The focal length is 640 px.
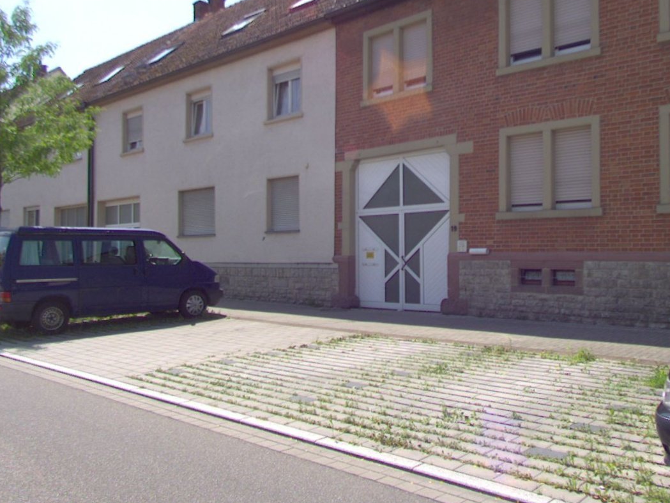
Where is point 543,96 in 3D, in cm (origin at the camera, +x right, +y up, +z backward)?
(406, 294, -1213)

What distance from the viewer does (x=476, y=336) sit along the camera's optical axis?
1021cm

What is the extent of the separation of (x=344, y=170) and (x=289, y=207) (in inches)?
93.5

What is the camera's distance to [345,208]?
1595cm

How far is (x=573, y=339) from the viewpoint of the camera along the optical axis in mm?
9622

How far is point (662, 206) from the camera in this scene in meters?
10.6

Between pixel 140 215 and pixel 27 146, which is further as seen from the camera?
pixel 140 215

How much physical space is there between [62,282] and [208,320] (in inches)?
112

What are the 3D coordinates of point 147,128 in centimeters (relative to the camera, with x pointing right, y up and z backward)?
(-649, 417, -2257)

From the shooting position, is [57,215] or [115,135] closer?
[115,135]

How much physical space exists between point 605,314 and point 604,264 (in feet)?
2.88

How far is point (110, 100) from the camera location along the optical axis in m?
24.1

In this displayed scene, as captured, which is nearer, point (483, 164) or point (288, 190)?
point (483, 164)

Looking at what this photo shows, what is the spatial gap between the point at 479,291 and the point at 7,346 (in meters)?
8.65

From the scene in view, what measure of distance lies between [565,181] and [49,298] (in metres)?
9.96

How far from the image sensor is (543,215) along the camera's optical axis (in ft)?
39.7

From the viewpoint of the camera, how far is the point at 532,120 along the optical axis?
484 inches

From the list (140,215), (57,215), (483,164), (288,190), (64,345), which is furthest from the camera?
(57,215)

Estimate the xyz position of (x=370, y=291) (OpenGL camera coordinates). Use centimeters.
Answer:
(88, -96, -1562)

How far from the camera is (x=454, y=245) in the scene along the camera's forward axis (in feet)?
44.7

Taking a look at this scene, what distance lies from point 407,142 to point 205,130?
8538 mm

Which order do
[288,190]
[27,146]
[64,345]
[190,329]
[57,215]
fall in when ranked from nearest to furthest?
[64,345]
[190,329]
[27,146]
[288,190]
[57,215]

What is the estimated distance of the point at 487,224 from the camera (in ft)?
42.8
